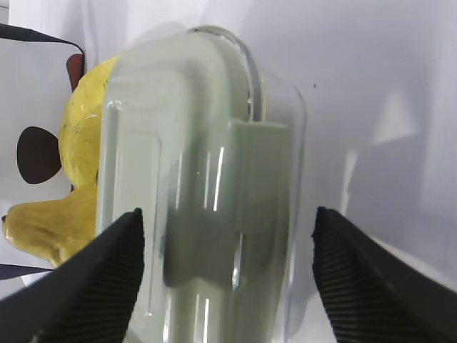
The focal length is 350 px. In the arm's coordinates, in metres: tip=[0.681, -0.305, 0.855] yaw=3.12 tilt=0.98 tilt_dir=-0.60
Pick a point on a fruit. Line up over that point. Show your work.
Fruit: pixel (51, 230)
Going straight down, the gripper lands at: (226, 231)
Gap right in the picture ~ -0.155 m
Gap up in the picture ~ -0.015 m
Picture right, in the arm's axes = (cos(yaw), sin(yaw)) = (cos(3.12), sin(3.12)) = (-1.000, 0.022)
Picture up, in the arm's axes = (-sin(yaw), cos(yaw)) = (-0.022, -1.000)
Move = gap right * picture right + gap up * picture up = -0.155 * (-1.000, 0.022) + (-0.015) * (-0.022, -1.000) = (0.155, 0.012) m
Target = tip + move = (0.681, -0.305) + (0.155, 0.012) = (0.836, -0.293) m
Distance to move = sqrt(0.155**2 + 0.012**2) = 0.155 m
Already lined up (within 0.02 m)? 0.155 >= 0.02, so no
